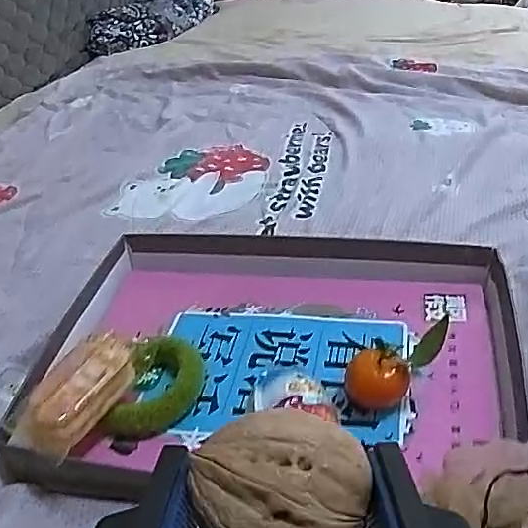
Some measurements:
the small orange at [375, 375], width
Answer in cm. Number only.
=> 3.8
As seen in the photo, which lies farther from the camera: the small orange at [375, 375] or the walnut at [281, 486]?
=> small orange
